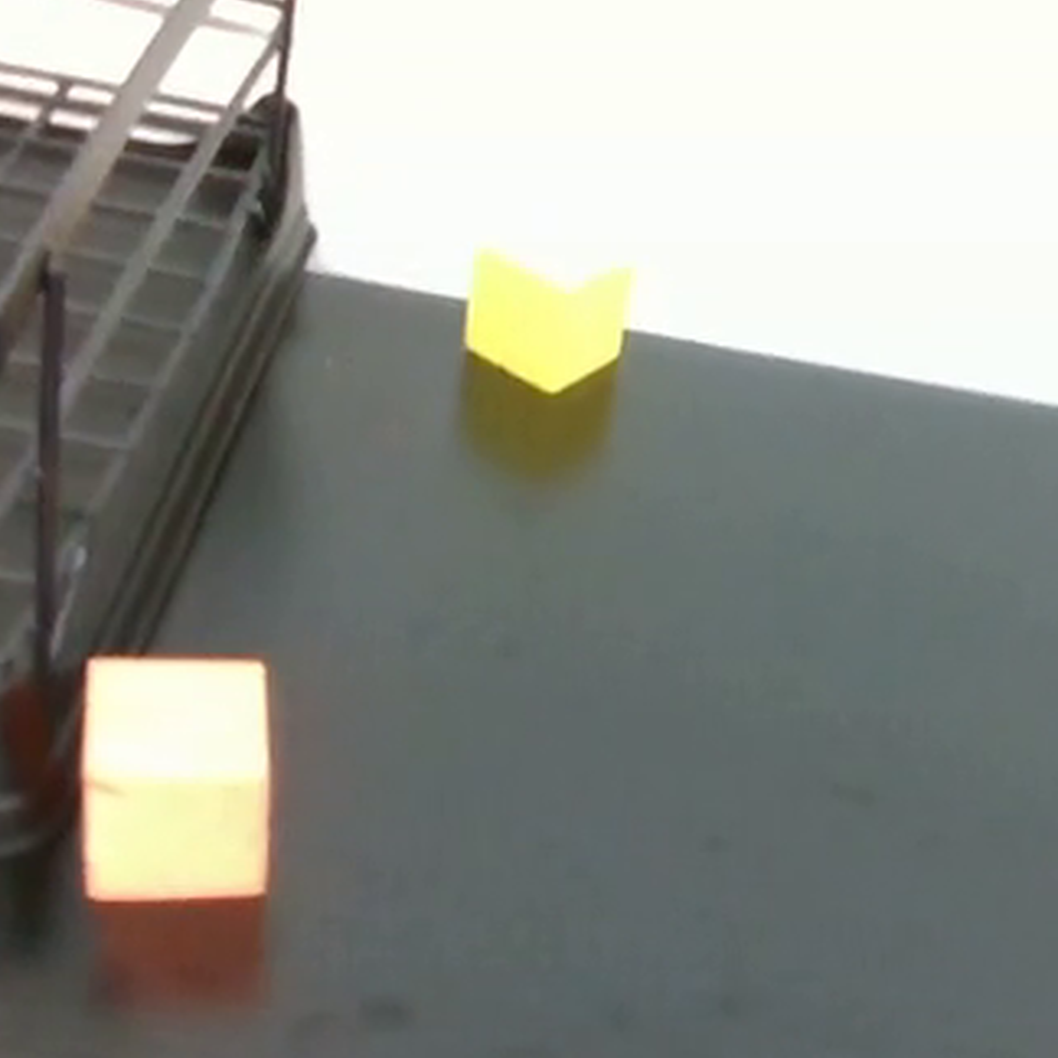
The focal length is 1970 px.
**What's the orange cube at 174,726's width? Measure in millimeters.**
37 mm

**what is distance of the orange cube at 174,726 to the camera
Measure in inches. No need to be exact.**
Roughly 16 in from the viewpoint.

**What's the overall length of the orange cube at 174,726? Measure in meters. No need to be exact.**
0.07 m, roughly.

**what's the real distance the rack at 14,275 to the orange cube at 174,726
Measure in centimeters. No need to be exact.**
It's about 10 cm.

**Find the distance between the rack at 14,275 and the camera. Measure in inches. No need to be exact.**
Roughly 14 in from the viewpoint.

